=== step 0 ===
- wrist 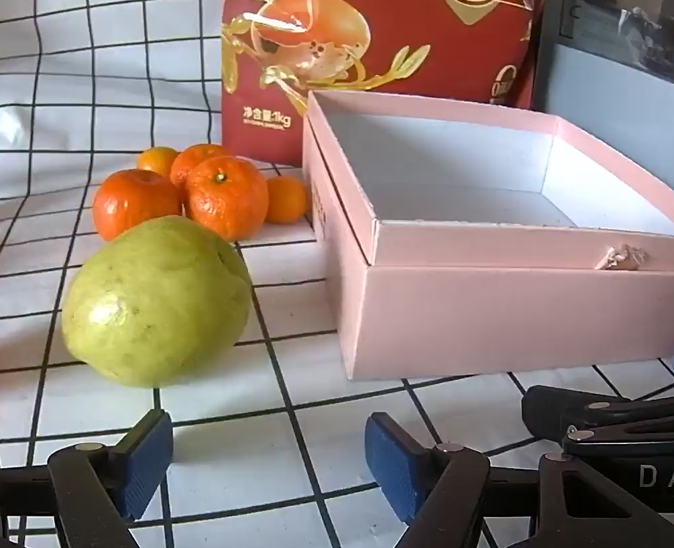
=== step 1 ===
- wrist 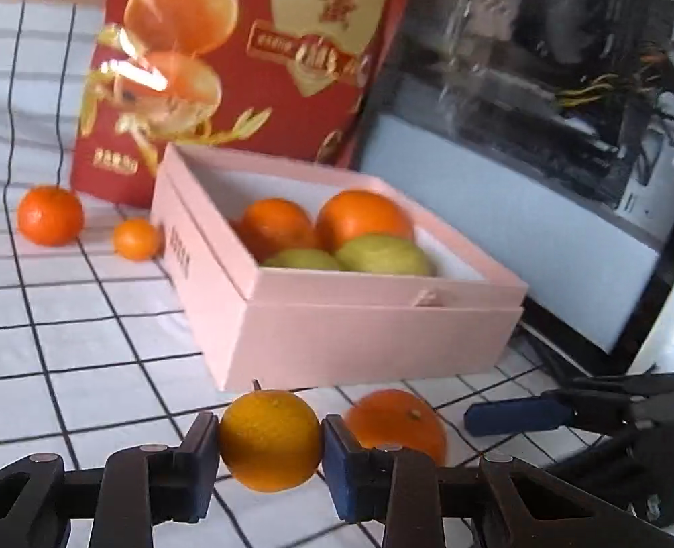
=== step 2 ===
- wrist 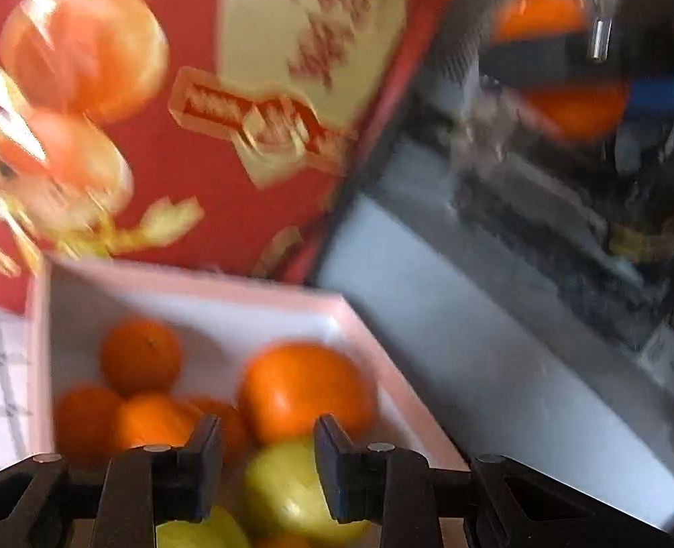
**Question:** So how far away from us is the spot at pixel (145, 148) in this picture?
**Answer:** roughly 24.6 cm

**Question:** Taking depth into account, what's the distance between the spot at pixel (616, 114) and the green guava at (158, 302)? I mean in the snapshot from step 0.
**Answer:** roughly 36.0 cm

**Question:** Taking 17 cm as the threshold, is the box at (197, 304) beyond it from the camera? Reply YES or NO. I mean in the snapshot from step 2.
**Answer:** YES

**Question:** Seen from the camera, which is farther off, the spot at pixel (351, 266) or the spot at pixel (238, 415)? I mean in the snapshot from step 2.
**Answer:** the spot at pixel (351, 266)

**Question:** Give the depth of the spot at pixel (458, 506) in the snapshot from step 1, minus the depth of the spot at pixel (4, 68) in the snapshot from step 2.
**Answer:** -12.0 cm

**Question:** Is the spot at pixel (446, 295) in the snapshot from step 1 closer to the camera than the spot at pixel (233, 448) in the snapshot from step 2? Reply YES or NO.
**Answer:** NO

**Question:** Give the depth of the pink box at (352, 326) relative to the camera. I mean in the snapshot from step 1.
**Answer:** roughly 24.6 cm

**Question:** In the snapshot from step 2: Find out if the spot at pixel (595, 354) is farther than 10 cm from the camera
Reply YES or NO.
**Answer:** YES

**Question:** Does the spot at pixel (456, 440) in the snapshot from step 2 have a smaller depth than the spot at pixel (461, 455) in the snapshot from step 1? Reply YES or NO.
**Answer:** NO

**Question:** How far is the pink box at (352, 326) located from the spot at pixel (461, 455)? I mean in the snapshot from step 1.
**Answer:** roughly 9.0 cm

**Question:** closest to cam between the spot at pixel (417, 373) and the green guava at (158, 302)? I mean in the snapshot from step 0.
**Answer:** the green guava at (158, 302)

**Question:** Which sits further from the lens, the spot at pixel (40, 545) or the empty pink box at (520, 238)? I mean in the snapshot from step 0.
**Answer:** the empty pink box at (520, 238)

